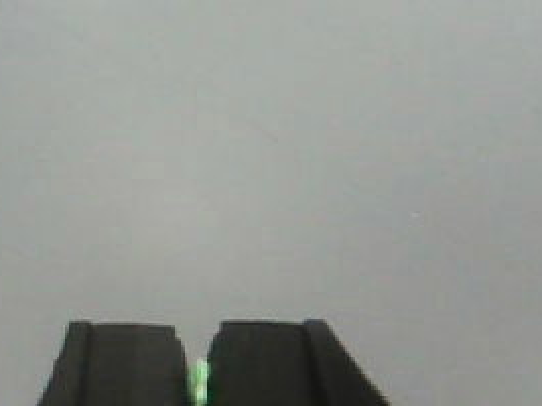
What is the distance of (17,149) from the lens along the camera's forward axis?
1.56m

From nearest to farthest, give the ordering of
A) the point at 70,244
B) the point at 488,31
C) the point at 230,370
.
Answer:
the point at 230,370, the point at 70,244, the point at 488,31

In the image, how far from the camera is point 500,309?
4.564 feet

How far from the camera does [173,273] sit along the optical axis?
1.40 meters

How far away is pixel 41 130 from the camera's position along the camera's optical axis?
159.7 centimetres

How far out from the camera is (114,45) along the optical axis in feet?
5.80

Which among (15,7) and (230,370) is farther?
(15,7)

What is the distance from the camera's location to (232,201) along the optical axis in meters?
1.50

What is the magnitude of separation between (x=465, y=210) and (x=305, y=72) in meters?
0.39

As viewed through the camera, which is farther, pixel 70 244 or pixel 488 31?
pixel 488 31

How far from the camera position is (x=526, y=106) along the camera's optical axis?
66.48 inches

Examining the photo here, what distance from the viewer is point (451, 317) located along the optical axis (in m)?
1.38

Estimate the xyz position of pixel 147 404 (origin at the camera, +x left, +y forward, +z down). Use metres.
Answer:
(0.014, 0.112, 0.022)

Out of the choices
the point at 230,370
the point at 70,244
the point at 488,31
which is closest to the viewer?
the point at 230,370

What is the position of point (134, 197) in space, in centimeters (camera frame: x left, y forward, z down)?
(20.5, 150.2, -0.7)

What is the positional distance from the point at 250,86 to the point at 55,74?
33.8 centimetres

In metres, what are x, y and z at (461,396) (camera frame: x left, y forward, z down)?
(-0.234, 1.293, 0.239)

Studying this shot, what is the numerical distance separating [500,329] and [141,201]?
21.13 inches

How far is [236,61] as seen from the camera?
1747mm

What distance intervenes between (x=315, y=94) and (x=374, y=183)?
22.5 cm

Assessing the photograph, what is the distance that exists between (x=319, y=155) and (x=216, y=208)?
0.655 ft

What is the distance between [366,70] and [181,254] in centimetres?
52.6
